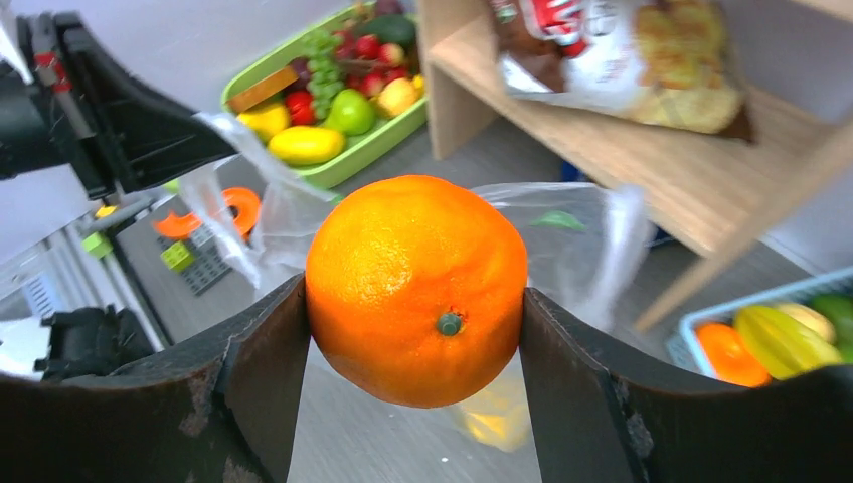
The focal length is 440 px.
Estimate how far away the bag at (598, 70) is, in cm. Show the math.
Actual size ≈ 20.7 cm
Edge pixels: (500, 70), (733, 70)
Apparent size = 733 - 500 = 233 px
Distance = focal length * actual size / apparent size = 440 * 20.7 / 233 = 39.1 cm
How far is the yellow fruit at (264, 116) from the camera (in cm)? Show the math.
Actual size ≈ 5.0 cm
Edge pixels: (257, 106), (276, 133)
Apparent size = sqrt((276 - 257)^2 + (133 - 106)^2) = 33 px
Distance = focal length * actual size / apparent size = 440 * 5.0 / 33 = 66.7 cm
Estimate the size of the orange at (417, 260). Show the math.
Actual size ≈ 6.8 cm
Edge pixels: (399, 404), (428, 176)
Apparent size = sqrt((428 - 399)^2 + (404 - 176)^2) = 230 px
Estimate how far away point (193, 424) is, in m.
0.062
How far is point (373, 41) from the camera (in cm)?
68.6
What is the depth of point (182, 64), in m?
0.663
